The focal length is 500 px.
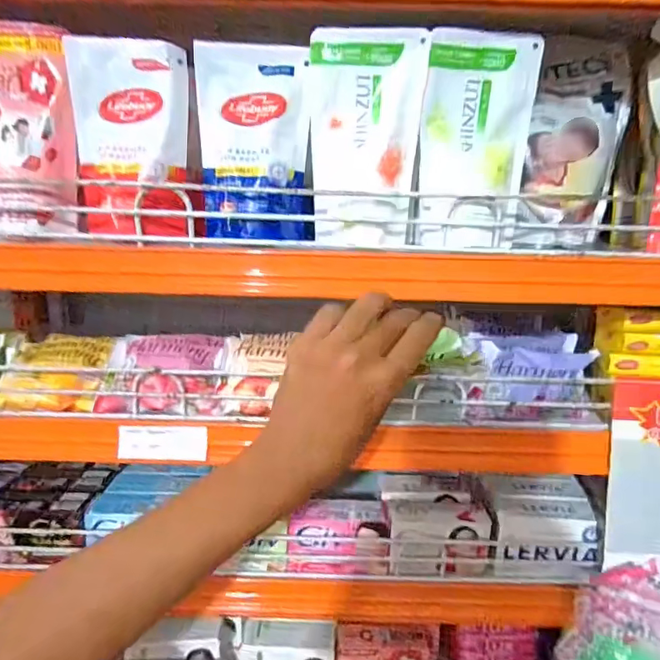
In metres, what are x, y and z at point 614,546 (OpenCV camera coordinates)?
(0.237, 0.180, 0.415)

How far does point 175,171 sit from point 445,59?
0.716ft

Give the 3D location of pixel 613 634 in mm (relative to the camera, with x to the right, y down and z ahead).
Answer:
(233, 250, 410)

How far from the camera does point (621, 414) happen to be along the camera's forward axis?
404mm

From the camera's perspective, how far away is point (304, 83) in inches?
14.95

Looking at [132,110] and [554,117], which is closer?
[132,110]

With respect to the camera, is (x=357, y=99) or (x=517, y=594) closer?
(x=357, y=99)

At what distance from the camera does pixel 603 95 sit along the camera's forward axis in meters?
0.43

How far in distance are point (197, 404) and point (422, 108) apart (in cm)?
29.8

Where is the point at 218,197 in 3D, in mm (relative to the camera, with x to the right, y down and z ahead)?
(-87, -103, 391)

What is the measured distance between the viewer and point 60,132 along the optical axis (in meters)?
0.38

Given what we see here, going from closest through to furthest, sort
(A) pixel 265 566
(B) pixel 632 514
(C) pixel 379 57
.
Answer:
(C) pixel 379 57 < (B) pixel 632 514 < (A) pixel 265 566

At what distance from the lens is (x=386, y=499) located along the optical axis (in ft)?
1.61

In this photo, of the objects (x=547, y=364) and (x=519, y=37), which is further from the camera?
(x=547, y=364)

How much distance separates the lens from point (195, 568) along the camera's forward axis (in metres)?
0.29

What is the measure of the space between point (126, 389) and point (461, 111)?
0.35m

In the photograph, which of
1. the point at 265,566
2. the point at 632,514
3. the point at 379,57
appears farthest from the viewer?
the point at 265,566

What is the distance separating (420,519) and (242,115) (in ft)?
1.25

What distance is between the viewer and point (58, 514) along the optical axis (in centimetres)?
45.8

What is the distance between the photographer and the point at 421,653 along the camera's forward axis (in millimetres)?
499

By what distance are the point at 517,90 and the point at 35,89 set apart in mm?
360

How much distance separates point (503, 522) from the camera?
0.45m

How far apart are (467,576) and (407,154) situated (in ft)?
1.23
